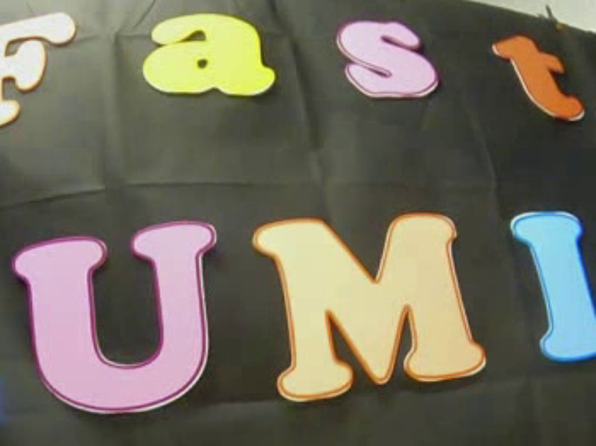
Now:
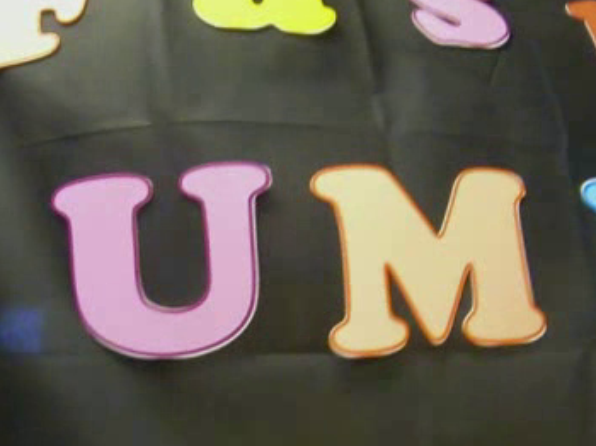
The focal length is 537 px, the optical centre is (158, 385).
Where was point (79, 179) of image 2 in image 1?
[38, 243]
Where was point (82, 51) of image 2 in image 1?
[40, 118]
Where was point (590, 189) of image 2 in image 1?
[519, 224]
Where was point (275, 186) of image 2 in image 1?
[220, 243]
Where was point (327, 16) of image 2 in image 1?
[267, 76]
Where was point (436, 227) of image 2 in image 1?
[373, 273]
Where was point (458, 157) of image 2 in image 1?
[392, 204]
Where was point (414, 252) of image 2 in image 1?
[353, 299]
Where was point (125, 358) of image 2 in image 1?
[84, 414]
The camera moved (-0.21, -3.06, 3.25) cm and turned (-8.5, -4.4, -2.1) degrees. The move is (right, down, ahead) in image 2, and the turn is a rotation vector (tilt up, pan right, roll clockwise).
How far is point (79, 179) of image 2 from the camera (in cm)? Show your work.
In image 1: (38, 243)
Lens distortion: too large to triangulate
Depth by eye ≈ 69.6 cm
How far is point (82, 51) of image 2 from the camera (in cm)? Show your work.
In image 1: (40, 118)
Lens distortion: too large to triangulate
Depth by eye ≈ 67.2 cm
